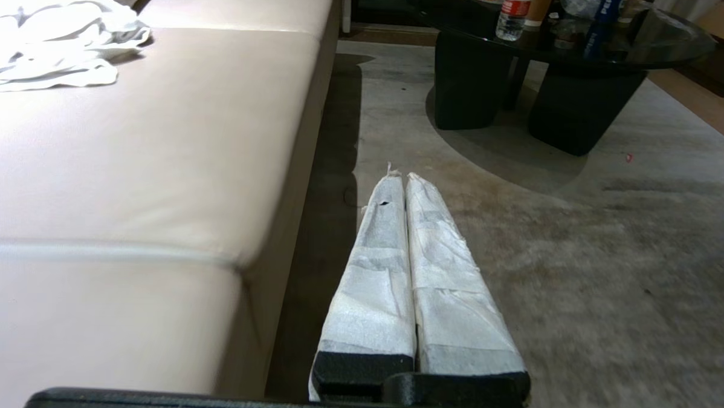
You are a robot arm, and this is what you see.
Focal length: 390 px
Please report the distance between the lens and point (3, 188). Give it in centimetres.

Around 46.5 cm.

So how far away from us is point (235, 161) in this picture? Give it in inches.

I'd say 21.2 in.

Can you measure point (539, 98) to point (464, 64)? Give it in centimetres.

Just about 32.0 cm.

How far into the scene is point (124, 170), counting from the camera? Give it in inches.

19.9 in or so.

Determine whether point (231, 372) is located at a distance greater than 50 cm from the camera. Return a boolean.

False

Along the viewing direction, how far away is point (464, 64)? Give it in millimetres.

Approximately 1290 mm.

